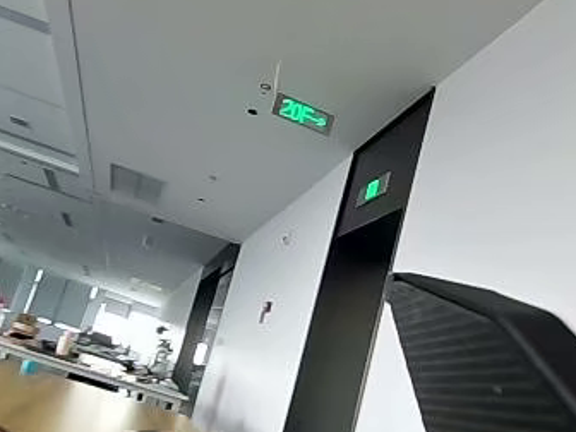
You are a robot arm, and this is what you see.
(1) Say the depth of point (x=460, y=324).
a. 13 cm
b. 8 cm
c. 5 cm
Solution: b.
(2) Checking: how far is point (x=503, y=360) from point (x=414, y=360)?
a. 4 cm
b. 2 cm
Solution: b.
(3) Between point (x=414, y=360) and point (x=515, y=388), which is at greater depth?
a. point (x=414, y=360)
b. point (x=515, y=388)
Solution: a.
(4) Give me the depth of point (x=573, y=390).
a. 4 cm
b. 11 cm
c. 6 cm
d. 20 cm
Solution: c.
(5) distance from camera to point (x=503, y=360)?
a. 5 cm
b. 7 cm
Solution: b.
